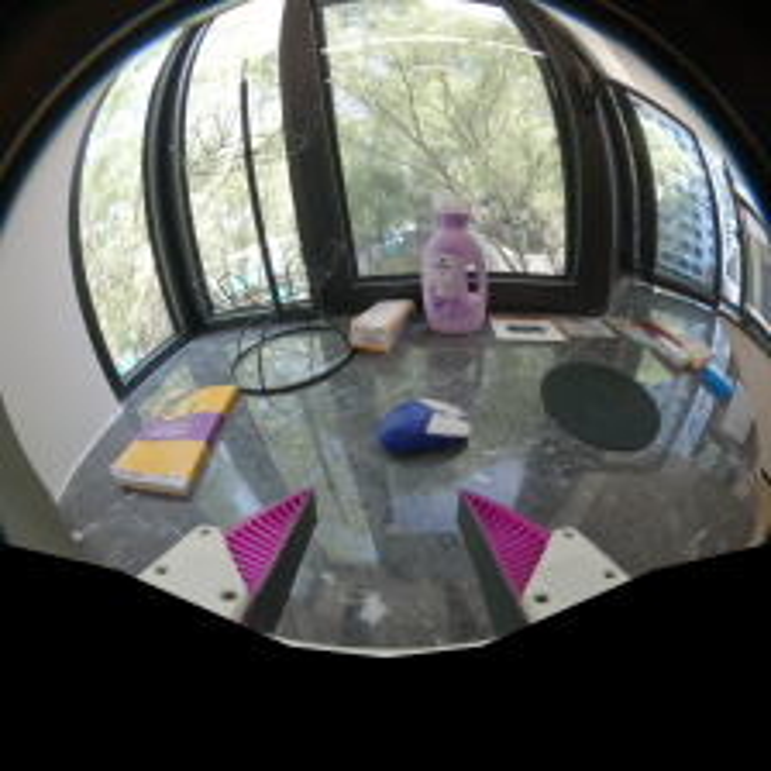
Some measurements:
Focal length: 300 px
So between the pink bottle and the computer mouse, which one is the smaller item in reality?
[A] the computer mouse
[B] the pink bottle
[A] the computer mouse
The pink bottle is the goal; which way does the computer mouse move relative to the camera: farther or closer?
[A] closer
[B] farther
[B] farther
On the screen, which way vertically is the computer mouse from the pink bottle? Up or down?
[A] up
[B] down
[B] down
